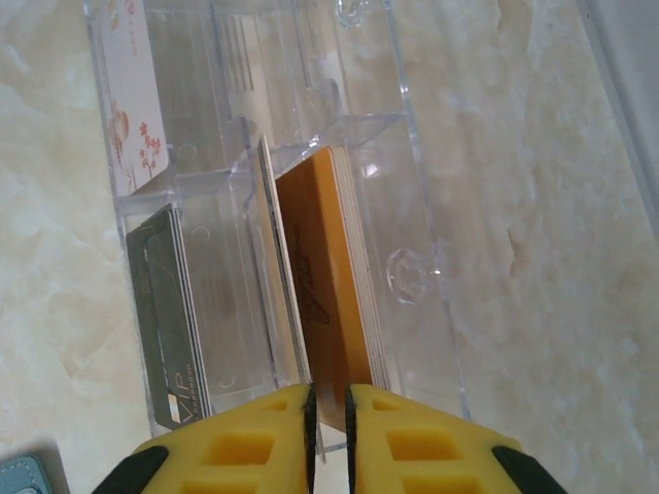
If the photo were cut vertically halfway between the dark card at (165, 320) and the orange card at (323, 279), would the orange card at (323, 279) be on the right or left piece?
right
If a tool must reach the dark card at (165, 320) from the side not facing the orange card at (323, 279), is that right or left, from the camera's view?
left
